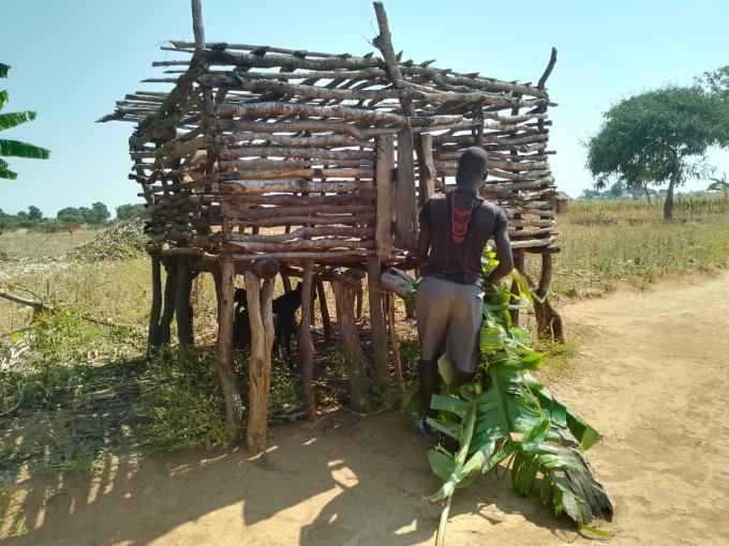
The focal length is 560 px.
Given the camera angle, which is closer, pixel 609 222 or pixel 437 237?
pixel 437 237

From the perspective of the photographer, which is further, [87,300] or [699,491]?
[87,300]

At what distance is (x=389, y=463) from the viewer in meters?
4.10

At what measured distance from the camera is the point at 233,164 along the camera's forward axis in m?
4.32

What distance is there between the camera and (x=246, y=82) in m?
4.35

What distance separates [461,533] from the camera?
127 inches

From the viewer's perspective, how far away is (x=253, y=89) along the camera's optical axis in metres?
4.43

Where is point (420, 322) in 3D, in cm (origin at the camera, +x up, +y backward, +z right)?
(-37, -410, 41)

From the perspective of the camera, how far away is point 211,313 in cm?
802

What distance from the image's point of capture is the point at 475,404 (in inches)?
152

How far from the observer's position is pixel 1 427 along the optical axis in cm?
467

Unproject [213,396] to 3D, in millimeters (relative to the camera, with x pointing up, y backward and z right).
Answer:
(-1017, -4578, -1237)

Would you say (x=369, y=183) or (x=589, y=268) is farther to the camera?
(x=589, y=268)

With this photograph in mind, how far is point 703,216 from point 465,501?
20.9 meters

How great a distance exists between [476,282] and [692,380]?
11.1ft

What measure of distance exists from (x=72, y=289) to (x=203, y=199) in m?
5.54

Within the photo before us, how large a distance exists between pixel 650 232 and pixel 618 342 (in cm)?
952

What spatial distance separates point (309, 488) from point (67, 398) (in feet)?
9.19

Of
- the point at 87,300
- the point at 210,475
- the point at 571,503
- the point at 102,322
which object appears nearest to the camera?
the point at 571,503

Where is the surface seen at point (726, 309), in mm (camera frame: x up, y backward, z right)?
(-550, -8281, 5376)

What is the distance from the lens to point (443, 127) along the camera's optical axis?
5395mm

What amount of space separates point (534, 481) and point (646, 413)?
2061 millimetres

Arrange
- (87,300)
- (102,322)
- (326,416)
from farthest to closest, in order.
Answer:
(87,300) → (102,322) → (326,416)
